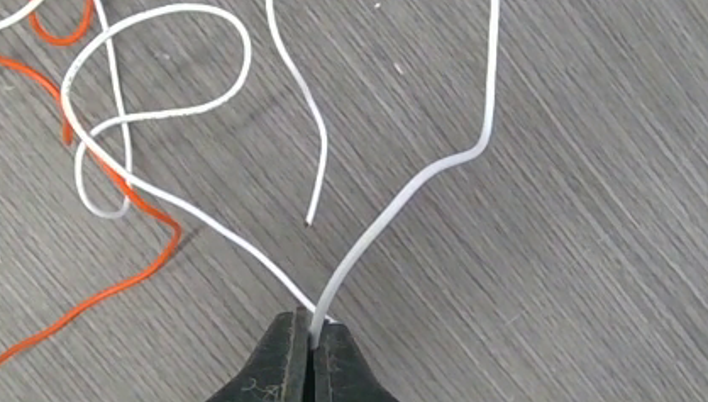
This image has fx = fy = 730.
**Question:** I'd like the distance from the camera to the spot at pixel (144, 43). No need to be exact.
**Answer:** 24 centimeters

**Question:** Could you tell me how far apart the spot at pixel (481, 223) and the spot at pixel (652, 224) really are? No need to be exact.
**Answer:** 6 centimeters

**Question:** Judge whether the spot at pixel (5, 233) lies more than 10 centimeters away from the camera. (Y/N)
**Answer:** Y

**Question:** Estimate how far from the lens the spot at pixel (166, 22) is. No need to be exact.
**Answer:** 24 centimeters

